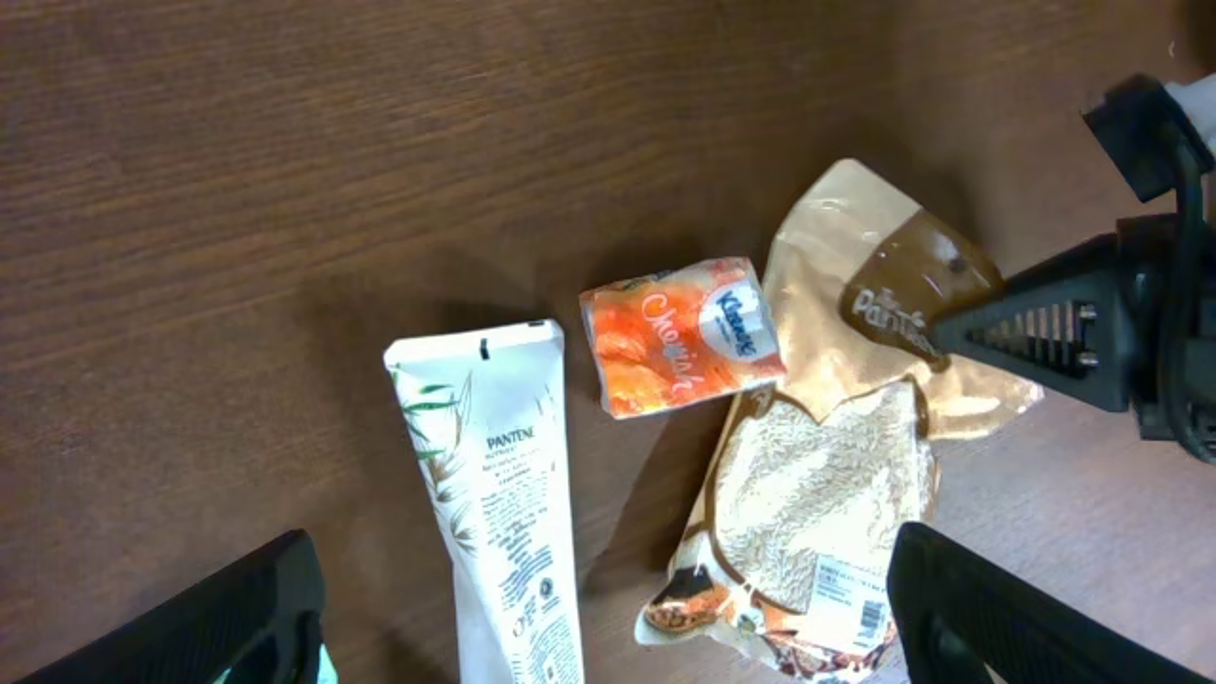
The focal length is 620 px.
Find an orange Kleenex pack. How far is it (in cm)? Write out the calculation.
Pixel: (681, 333)
Edges: (596, 357), (769, 315)
Span in the image = √((769 - 596)² + (357 - 315)²) = 178 px
True span ≈ 7.4 cm
Distance from the camera = focal length × true span / span in the image = 620 × 7.4 / 178 = 25.8 cm
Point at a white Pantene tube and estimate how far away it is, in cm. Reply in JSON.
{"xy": [475, 379], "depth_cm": 22.3}
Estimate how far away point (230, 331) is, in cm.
22.1
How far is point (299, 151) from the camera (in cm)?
22.3
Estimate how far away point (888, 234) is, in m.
0.282
